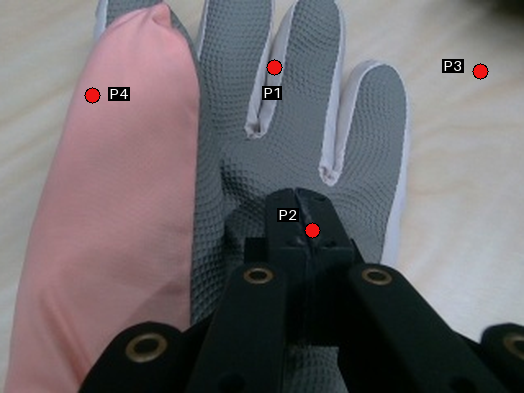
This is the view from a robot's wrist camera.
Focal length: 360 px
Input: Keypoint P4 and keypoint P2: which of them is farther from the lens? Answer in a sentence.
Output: Keypoint P4 is deeper.
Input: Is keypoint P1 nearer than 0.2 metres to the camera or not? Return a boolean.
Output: True
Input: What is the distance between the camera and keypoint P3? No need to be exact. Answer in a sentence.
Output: I'd estimate 0.16 metres.
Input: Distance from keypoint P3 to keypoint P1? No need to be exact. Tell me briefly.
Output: ~0.10 metres
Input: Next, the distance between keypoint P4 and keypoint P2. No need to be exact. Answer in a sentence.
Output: I get 0.09 metres.
